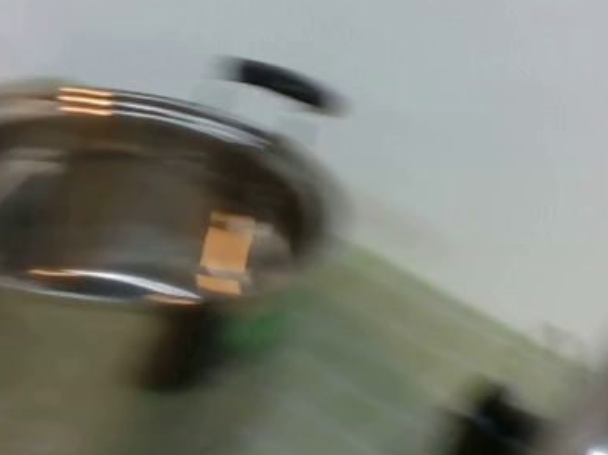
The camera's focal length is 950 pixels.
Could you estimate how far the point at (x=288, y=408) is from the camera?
22.2 in
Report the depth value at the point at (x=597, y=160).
25.1 in
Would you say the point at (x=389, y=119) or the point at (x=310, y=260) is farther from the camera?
The point at (x=389, y=119)
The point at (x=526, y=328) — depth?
27.5 in
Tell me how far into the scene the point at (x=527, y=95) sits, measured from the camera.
25.9 in
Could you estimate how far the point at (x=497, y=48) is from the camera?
26.1 in
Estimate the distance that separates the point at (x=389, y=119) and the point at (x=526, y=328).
7.5 in
